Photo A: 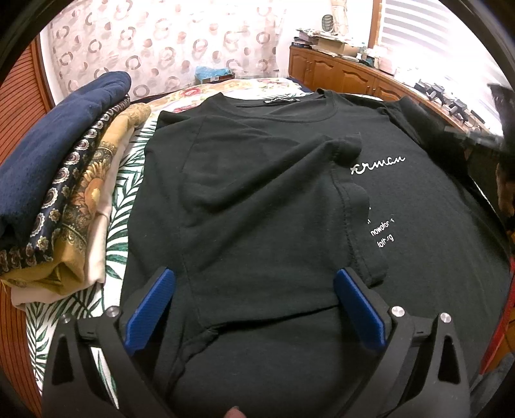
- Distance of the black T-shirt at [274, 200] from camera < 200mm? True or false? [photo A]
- true
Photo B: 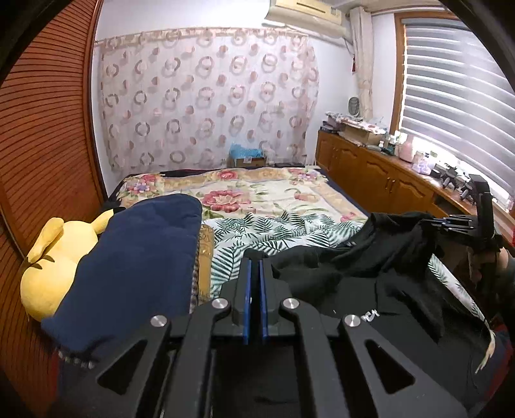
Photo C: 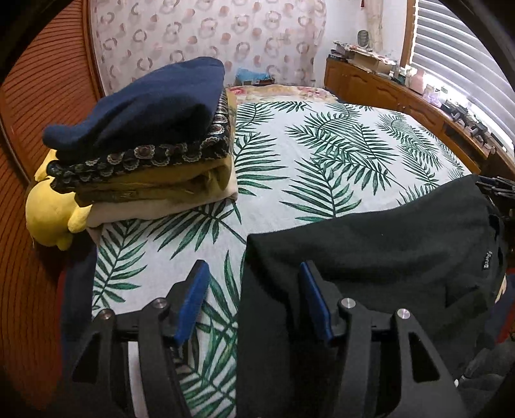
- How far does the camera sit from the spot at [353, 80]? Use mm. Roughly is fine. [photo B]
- 1755mm.
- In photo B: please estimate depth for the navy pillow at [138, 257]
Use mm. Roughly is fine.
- The depth is 202mm.
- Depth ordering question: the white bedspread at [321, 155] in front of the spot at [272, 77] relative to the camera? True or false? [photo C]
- true
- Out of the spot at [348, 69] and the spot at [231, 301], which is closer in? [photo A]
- It looks like the spot at [231, 301] is nearer.
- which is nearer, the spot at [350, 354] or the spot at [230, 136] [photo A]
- The spot at [350, 354], by the look of it.
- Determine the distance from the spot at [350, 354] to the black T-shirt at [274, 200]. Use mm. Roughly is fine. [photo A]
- Straight line: 113mm.
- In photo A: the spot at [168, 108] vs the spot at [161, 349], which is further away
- My answer is the spot at [168, 108].
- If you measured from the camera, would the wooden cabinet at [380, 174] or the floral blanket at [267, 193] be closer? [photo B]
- It's the floral blanket.
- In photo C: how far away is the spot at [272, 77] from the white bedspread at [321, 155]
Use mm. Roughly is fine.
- 1969mm or so.
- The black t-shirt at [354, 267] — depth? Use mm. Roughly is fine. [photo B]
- Around 290mm.
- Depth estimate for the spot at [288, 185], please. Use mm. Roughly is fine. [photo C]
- It's roughly 190mm from the lens.
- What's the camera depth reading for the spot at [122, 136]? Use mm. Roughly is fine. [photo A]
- The depth is 159mm.
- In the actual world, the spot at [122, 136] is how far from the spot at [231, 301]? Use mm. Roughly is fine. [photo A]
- Best guess: 188mm.
